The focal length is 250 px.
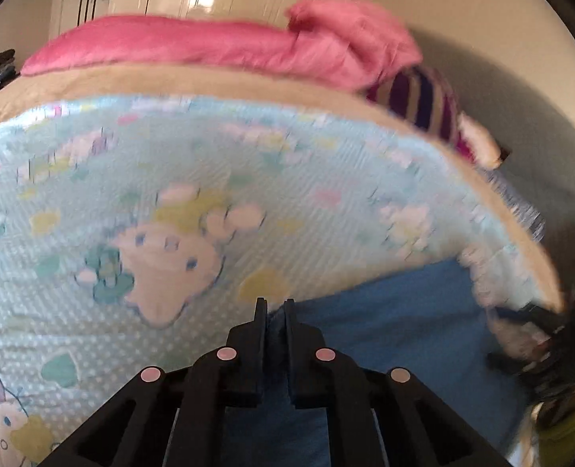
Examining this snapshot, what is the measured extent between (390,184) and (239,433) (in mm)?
312

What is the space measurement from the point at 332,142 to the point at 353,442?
1.130 feet

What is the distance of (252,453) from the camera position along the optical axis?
7.9 cm

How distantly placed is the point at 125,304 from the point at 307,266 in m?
0.122

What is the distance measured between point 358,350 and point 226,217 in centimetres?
13.0

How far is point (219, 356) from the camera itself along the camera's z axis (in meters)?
0.071

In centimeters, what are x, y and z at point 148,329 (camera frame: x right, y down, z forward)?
(-7.5, 5.2, 11.0)

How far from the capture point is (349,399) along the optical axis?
55 mm

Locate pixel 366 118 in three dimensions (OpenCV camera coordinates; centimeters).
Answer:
(19.4, -28.3, 53.2)

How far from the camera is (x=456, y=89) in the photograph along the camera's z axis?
0.918m

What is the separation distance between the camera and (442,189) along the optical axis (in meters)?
0.366

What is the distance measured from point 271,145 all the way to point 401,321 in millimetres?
229

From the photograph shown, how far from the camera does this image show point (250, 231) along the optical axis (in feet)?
0.580

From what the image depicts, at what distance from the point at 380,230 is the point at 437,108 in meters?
0.771

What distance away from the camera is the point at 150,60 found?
49.3cm

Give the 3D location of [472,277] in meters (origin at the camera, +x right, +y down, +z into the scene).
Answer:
(0.209, 0.046, 0.214)

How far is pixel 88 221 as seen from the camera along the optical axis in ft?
0.454

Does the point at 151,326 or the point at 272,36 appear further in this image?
the point at 272,36

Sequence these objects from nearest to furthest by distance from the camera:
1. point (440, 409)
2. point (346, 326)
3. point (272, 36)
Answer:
point (440, 409)
point (346, 326)
point (272, 36)

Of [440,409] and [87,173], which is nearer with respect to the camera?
[440,409]

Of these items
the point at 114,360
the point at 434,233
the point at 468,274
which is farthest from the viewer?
the point at 434,233

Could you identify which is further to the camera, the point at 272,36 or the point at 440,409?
the point at 272,36

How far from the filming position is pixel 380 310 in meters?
0.153
